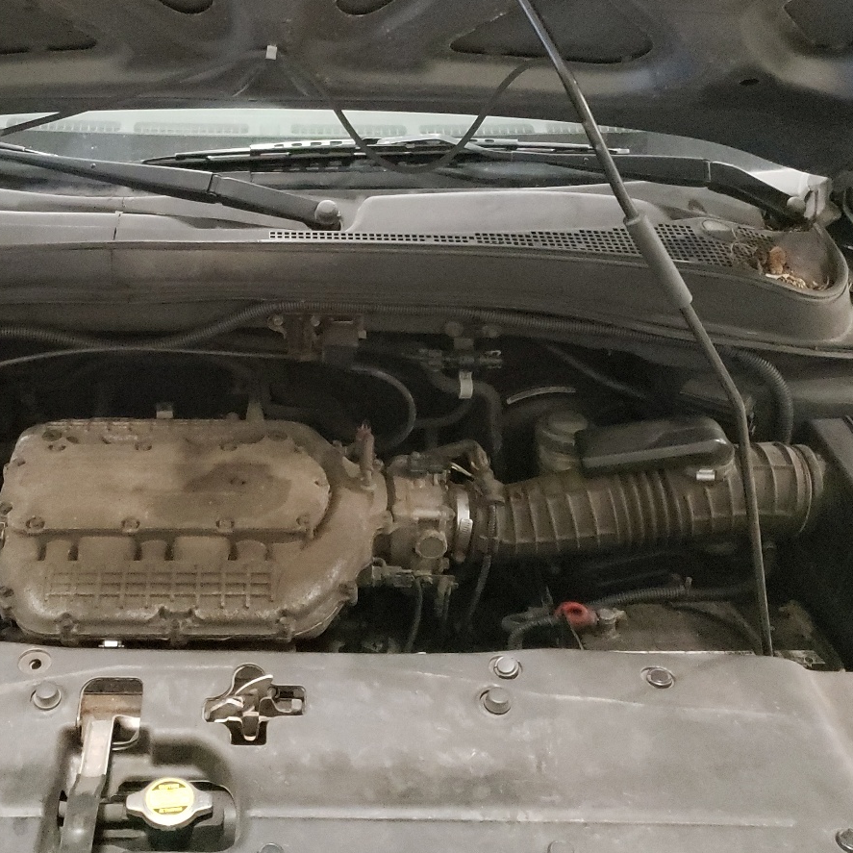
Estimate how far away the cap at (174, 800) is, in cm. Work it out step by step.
Opposite edges: (125, 803), (213, 803)
Real size ≈ 6.3 cm
Apparent size = 213 - 125 = 88 px
Focal length ≈ 1160 px
Depth = focal length × real size / apparent size = 1160 × 6.3 / 88 = 83.0 cm
